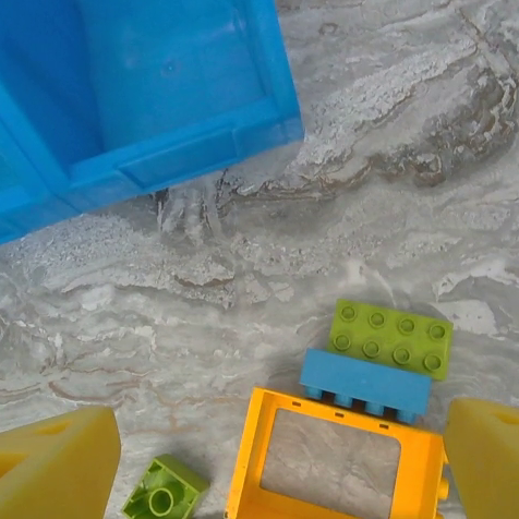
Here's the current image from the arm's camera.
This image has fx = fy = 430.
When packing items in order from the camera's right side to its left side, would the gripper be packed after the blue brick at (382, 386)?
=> yes
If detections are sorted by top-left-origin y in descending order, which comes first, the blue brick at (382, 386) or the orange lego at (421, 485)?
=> the orange lego
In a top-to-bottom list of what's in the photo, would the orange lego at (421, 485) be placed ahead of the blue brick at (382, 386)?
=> no
